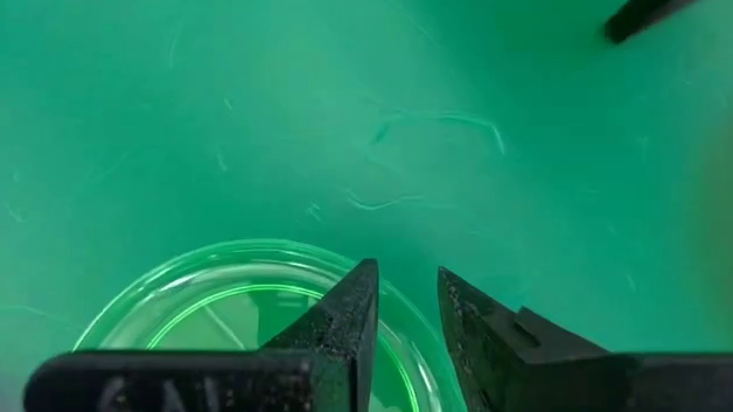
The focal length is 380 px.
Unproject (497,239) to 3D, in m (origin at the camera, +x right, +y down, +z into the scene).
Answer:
(0.048, 0.012, 0.138)

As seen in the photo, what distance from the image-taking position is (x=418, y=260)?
138 mm

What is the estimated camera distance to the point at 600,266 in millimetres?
135

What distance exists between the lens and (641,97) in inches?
5.66

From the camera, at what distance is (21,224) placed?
14.7 cm

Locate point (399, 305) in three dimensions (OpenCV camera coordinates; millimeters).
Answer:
(12, 36, 137)

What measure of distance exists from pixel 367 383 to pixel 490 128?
10.4 cm

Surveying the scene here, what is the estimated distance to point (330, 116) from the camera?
14.7cm

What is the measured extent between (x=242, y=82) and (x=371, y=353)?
11.8 cm

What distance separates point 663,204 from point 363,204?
0.362 feet

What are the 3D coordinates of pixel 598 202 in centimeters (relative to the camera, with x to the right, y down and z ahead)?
(8.6, -0.1, 13.9)

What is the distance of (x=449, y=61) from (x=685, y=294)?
12.1cm

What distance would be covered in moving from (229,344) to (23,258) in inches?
3.49

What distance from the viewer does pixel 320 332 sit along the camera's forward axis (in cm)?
6.4

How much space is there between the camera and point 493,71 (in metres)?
0.147

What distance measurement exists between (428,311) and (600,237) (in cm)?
6.8

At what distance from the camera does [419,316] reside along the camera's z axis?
13.6 cm

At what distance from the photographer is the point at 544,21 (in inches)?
5.90
